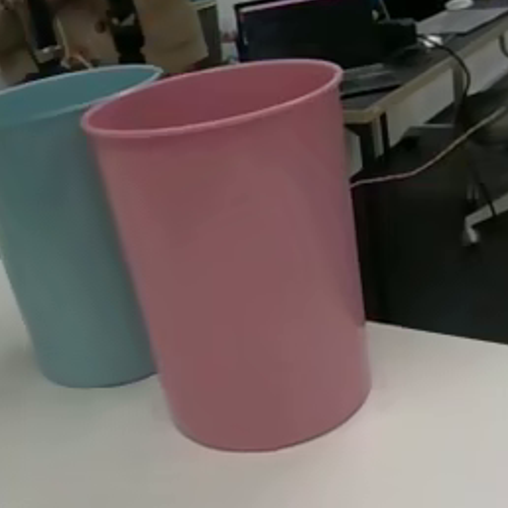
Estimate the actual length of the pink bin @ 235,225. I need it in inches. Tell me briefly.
Roughly 10.4 inches at its longest.
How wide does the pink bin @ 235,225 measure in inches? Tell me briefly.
5.4 inches or so.
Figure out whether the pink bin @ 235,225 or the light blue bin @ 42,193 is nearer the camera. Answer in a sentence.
The pink bin is nearer.
